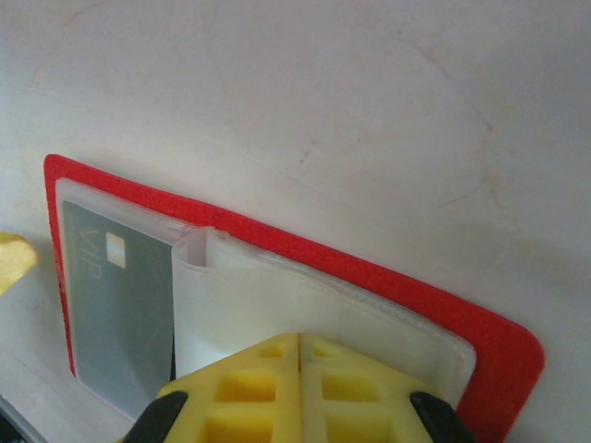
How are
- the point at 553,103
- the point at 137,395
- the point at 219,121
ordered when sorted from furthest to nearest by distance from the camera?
the point at 137,395 → the point at 219,121 → the point at 553,103

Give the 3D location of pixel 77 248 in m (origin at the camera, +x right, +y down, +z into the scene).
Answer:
(-0.077, 0.010, 0.128)

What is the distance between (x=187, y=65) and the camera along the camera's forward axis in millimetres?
98

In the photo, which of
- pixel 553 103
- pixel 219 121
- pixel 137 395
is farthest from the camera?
pixel 137 395

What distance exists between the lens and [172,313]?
0.112m

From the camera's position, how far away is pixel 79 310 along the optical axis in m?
0.140

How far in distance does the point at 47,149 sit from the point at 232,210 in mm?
94

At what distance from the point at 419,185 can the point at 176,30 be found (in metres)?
0.075

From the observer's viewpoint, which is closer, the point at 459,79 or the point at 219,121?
the point at 459,79

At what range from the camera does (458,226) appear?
0.074 m

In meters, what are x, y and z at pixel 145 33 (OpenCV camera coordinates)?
(-0.042, -0.053, 0.102)

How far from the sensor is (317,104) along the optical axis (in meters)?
0.082

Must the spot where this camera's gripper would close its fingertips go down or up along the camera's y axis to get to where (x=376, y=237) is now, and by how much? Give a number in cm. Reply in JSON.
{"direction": "up", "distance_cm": 3.0}

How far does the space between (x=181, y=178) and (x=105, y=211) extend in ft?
0.094

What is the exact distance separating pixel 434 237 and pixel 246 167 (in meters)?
0.050

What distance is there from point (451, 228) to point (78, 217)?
11.7 cm

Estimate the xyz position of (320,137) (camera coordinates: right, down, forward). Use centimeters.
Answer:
(0.6, -2.0, 8.4)

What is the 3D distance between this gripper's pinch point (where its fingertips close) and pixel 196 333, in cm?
3.4

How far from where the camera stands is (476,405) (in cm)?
7.9

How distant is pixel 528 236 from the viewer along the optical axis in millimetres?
68

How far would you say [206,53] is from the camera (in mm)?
94

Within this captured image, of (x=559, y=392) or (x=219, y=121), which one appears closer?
(x=559, y=392)

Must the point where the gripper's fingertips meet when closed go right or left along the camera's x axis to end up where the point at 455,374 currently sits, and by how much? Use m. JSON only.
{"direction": "right", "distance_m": 0.033}

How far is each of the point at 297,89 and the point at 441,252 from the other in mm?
48

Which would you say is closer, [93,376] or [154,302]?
[154,302]

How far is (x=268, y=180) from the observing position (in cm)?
9.4

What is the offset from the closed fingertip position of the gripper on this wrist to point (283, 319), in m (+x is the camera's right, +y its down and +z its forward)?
(-0.004, -0.008, 0.001)
